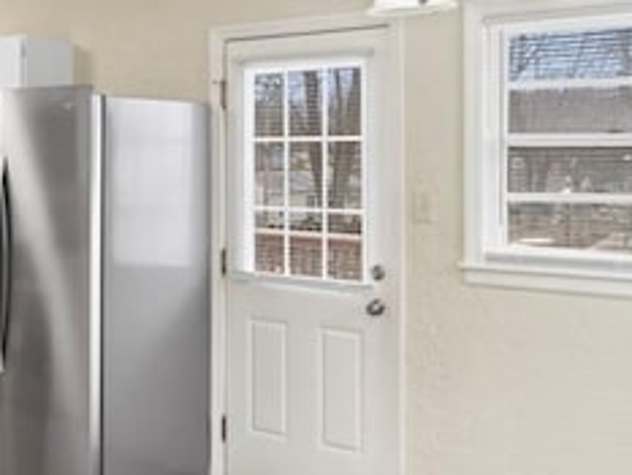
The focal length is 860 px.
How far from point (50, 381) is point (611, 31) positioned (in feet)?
8.20

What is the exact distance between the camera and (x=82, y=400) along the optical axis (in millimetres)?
3371

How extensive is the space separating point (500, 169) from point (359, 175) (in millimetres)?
601

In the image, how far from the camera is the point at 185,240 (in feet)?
12.5

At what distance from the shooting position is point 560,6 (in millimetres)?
3105

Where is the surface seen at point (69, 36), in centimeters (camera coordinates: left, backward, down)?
(131, -434, -106)

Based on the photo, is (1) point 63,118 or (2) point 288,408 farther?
(2) point 288,408

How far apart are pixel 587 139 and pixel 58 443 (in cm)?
231

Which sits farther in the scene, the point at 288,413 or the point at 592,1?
the point at 288,413

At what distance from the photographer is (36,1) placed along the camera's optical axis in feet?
14.6

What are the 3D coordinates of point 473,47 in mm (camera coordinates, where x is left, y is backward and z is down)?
(-583, -3272, -725)

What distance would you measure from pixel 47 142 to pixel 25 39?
3.32 feet

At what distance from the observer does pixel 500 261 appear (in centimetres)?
334

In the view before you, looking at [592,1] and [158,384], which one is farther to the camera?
[158,384]

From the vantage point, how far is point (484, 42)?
10.8 ft

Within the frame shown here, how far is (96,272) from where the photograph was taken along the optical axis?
3351mm

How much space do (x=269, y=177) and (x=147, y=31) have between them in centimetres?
98

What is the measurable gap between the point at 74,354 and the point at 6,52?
1.66m

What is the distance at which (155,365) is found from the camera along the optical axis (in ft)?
12.1

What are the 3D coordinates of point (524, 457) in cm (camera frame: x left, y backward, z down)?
(-74, -335, 78)

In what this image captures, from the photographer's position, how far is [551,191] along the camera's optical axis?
327 centimetres
